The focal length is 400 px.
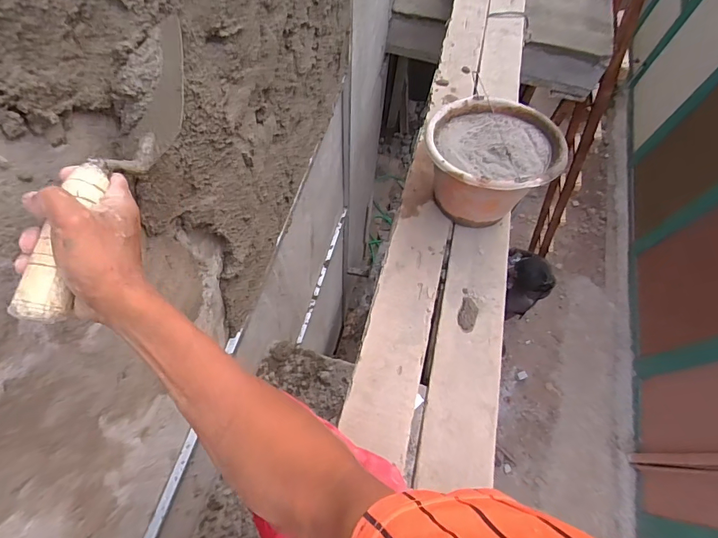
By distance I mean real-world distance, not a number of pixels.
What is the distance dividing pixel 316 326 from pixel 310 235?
2.837 ft

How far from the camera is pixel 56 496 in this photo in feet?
1.559

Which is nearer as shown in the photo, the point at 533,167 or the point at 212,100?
the point at 212,100

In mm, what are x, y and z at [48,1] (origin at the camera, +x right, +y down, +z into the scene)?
(-230, -198, 294)

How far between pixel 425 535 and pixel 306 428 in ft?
0.372

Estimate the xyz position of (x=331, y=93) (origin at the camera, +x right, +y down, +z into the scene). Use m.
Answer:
(-0.081, -0.510, 1.170)

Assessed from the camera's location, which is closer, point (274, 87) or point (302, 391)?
point (274, 87)

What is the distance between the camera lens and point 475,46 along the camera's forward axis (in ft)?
4.023

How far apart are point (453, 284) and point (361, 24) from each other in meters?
1.112

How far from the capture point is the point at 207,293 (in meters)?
0.740

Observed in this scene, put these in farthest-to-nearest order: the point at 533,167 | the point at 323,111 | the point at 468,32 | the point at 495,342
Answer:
1. the point at 468,32
2. the point at 323,111
3. the point at 533,167
4. the point at 495,342

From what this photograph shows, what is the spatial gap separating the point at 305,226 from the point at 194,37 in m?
0.893

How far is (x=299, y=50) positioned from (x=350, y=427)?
2.409 feet

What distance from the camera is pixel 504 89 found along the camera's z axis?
3.753ft

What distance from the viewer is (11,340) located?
0.359 m

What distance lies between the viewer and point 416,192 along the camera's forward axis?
2.970 feet

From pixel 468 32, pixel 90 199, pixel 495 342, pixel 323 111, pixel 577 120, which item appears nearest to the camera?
pixel 90 199

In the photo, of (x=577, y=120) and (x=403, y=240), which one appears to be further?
(x=577, y=120)

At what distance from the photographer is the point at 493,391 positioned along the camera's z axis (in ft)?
2.214

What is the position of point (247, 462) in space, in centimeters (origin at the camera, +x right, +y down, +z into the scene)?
(-8.2, 14.3, 29.5)

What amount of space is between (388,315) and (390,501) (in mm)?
487

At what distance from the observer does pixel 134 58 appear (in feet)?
1.229

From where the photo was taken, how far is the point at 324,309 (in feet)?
7.576
